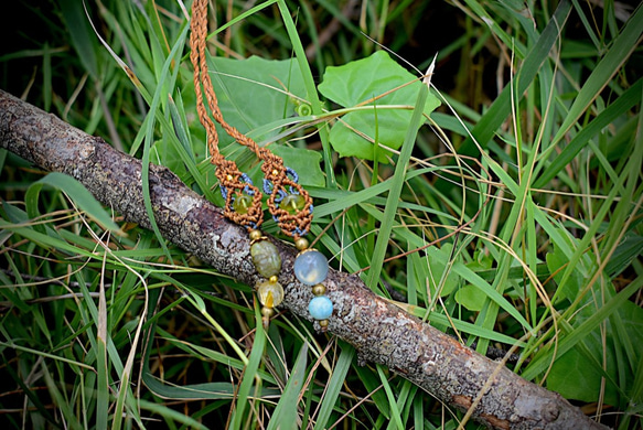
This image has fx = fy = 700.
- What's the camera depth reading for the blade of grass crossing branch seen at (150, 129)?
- About 21.6 cm.
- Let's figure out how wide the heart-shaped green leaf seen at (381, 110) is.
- About 4.0 cm.
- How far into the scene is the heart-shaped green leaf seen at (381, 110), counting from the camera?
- About 24.4 cm.
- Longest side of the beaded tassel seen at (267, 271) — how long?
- About 3.0 cm.
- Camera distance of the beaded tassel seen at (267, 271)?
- About 21.1 cm.
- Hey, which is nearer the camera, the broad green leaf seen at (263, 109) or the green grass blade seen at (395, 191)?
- The green grass blade.
